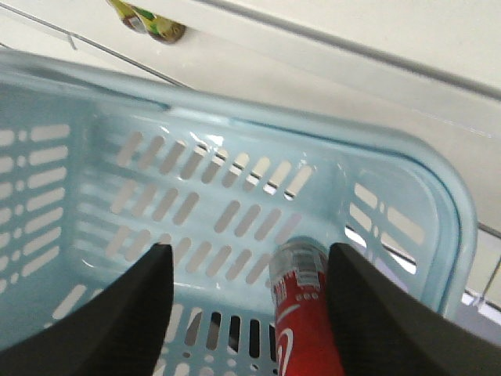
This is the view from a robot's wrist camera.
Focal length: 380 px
* **L/R of the basket w.r.t. gripper:** left
* **axial distance tip to the basket:** 21.9 cm
